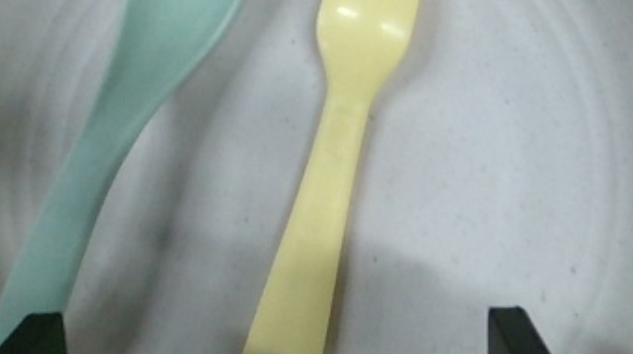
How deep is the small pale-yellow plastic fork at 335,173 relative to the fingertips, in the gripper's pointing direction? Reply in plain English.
Along the gripper's pointing direction, the small pale-yellow plastic fork at 335,173 lies ahead of the fingertips by 3.1 centimetres.
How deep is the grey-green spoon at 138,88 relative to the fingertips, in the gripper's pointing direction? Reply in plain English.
Along the gripper's pointing direction, the grey-green spoon at 138,88 lies ahead of the fingertips by 3.0 centimetres.
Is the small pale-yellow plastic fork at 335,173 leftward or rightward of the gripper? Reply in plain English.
Aligning the TCP with the small pale-yellow plastic fork at 335,173 requires a shift to the right.
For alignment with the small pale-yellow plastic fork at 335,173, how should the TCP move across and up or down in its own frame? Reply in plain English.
To line the gripper up with the small pale-yellow plastic fork at 335,173 in its own frame, it should move 1.3 centimetres to the right and 2.9 centimetres up.
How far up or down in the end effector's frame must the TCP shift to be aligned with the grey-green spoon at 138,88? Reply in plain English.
The up/down offset of the grey-green spoon at 138,88 from the tool axis, in the gripper frame, is 5.2 centimetres up.
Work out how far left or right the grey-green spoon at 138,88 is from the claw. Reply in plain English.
Laterally, the grey-green spoon at 138,88 lies away from the gripper tips by 3.8 centimetres to the left.
